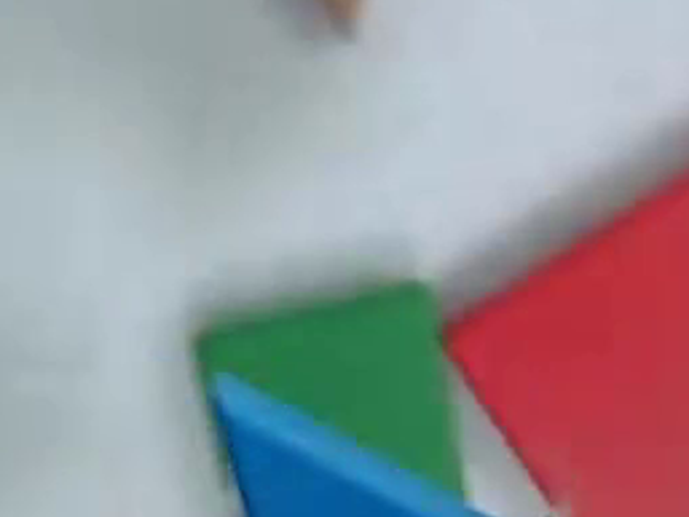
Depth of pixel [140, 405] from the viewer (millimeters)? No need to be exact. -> 178
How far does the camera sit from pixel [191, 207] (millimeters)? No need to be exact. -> 174
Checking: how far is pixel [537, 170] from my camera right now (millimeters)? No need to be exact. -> 175
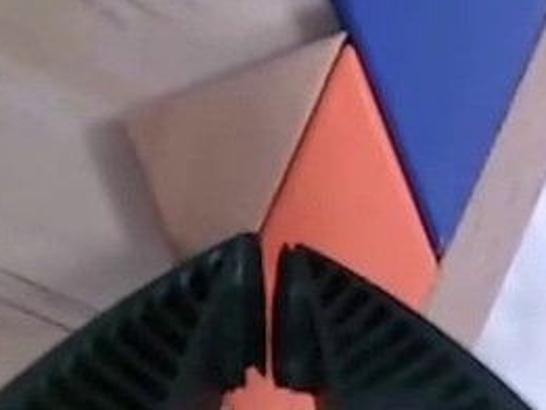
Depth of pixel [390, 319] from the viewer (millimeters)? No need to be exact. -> 111
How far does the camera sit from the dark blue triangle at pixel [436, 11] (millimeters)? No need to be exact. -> 134
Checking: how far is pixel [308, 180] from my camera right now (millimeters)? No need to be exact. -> 135
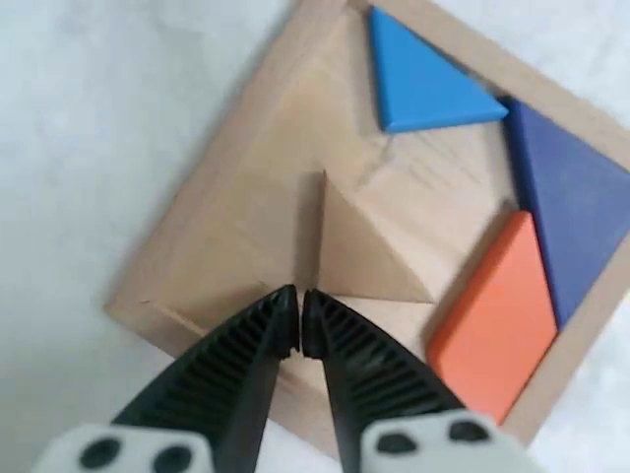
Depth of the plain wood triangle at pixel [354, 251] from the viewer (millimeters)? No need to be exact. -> 133
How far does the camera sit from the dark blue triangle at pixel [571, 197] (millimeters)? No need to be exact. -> 126
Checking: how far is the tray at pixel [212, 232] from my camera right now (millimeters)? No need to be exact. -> 132
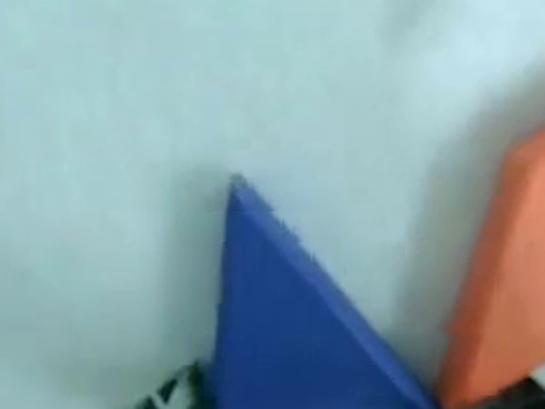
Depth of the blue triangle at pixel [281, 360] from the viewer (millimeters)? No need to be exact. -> 107
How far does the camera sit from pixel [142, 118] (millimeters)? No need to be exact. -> 102
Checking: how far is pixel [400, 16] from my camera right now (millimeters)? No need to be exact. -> 102
